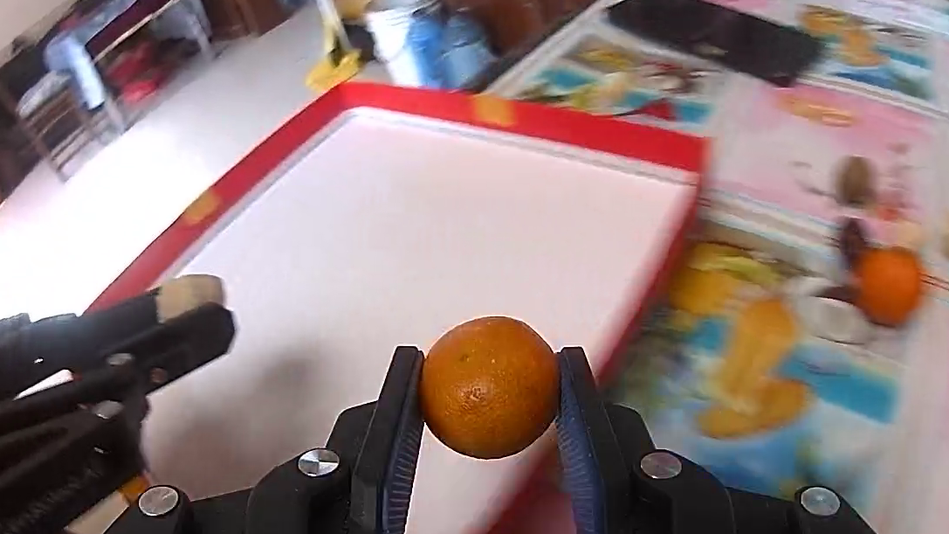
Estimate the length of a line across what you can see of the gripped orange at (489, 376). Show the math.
Physical span ≈ 3.0 cm
Endpoints: (489, 316), (489, 459)
Span in pixels = 459 - 316 = 143 px
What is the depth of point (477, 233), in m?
0.251
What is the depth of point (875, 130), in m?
0.256
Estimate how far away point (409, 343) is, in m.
0.213
